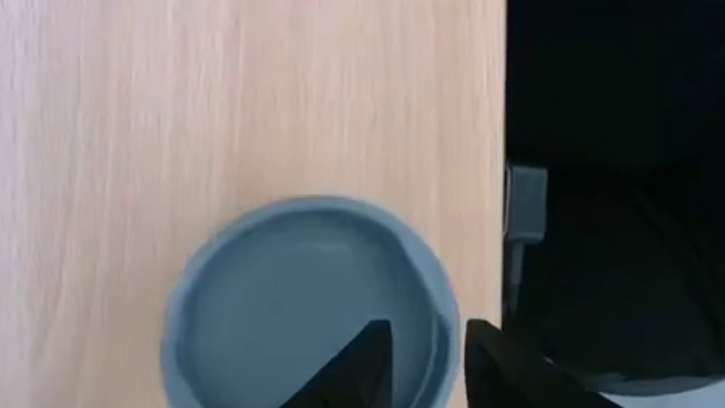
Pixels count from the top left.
Compute the lateral displacement of the blue-topped can seen at 292,310 from the center of the fingertips.
Roughly 0.031 m to the left.
How far forward until the jaws are level with the blue-topped can seen at 292,310?
Something like 0.019 m.
